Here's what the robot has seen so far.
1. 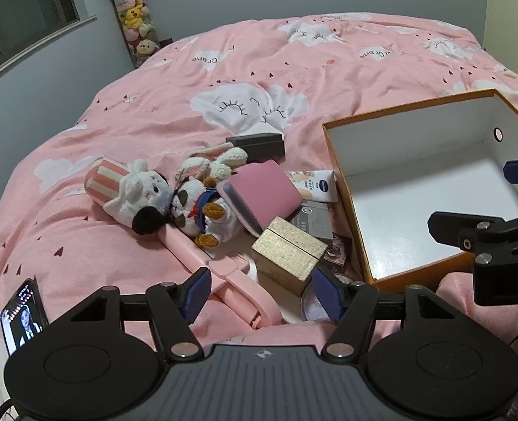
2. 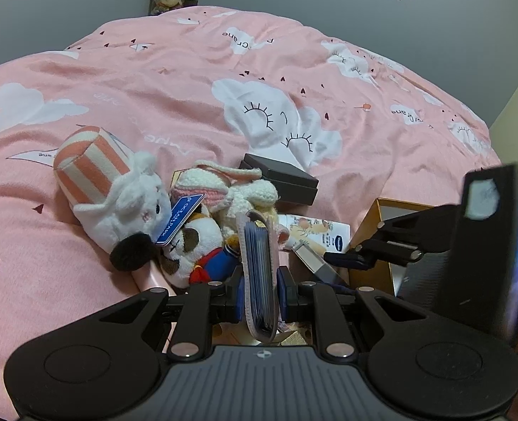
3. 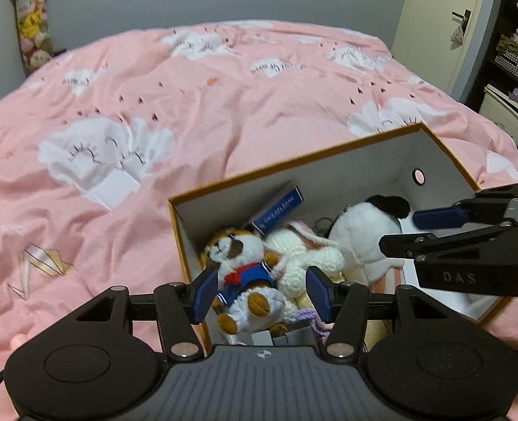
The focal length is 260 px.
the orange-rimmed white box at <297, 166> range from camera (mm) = 252
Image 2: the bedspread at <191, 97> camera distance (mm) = 360
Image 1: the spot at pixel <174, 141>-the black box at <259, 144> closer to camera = black box at <259, 144>
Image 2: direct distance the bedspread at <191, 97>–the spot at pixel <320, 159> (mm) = 220
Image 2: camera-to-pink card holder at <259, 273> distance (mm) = 131
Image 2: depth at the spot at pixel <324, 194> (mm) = 343
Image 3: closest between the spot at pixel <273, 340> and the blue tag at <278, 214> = spot at pixel <273, 340>
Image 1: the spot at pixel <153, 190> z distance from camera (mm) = 296
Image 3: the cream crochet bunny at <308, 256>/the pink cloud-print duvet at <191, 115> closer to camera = cream crochet bunny
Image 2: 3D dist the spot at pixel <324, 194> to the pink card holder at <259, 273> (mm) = 235
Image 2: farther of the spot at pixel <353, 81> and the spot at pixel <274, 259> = spot at pixel <353, 81>
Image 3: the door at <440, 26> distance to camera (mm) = 1435
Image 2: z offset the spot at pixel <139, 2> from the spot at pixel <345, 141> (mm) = 934
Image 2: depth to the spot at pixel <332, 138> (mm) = 429
